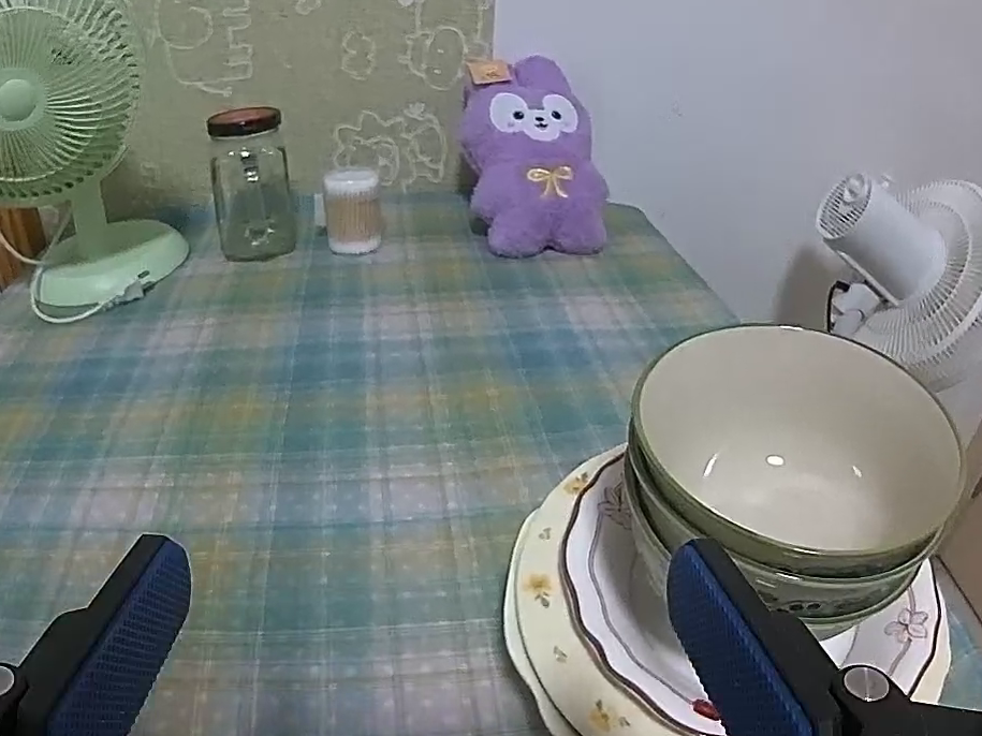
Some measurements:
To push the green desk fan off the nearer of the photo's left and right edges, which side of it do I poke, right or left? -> right
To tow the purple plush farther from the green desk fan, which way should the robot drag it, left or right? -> right
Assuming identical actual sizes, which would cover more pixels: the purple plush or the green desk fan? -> the green desk fan
